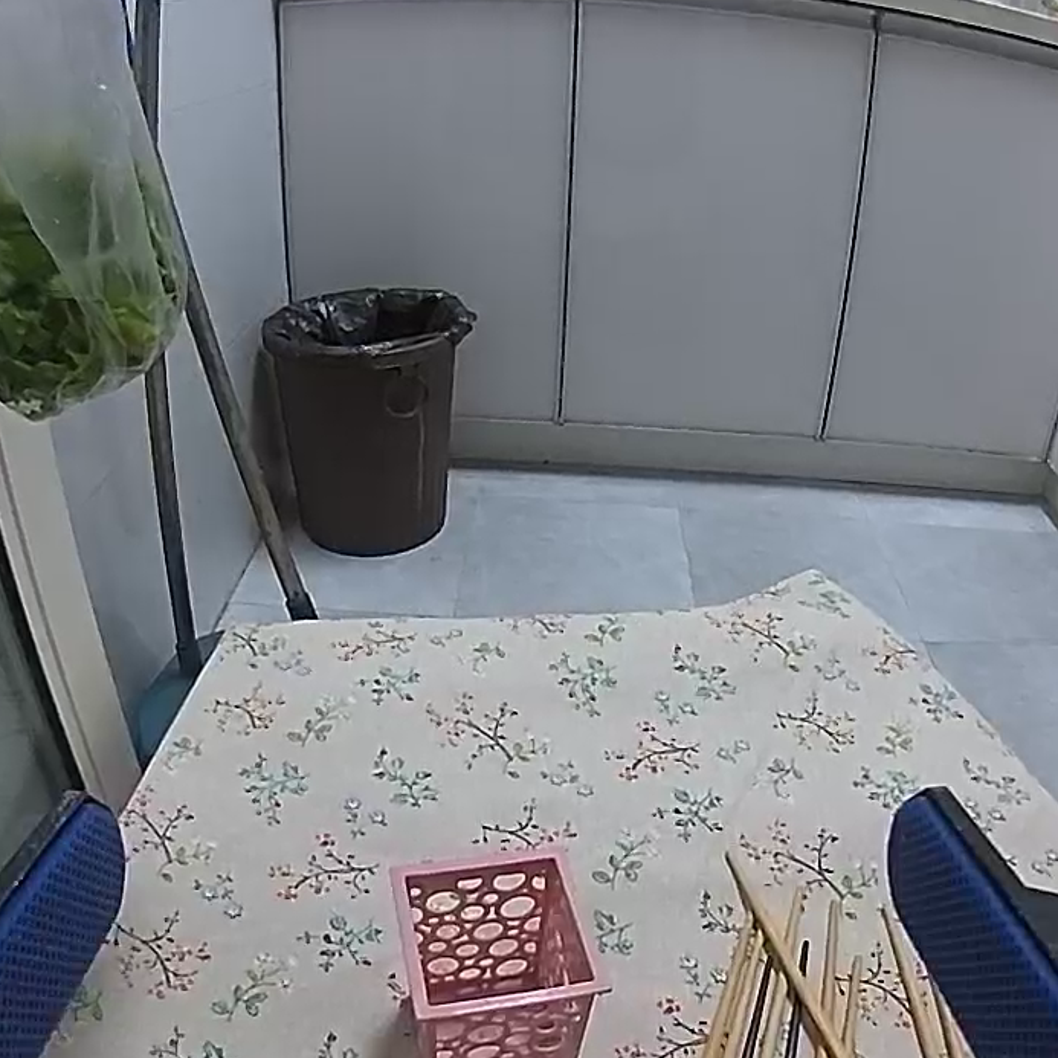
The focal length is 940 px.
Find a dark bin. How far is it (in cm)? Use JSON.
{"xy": [362, 367], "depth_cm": 109.9}
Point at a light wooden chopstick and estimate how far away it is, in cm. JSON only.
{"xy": [803, 994], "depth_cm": 42.3}
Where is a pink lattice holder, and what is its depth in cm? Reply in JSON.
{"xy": [498, 959], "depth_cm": 43.3}
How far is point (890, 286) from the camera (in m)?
1.25
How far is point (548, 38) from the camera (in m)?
1.11
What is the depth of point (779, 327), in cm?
130.4
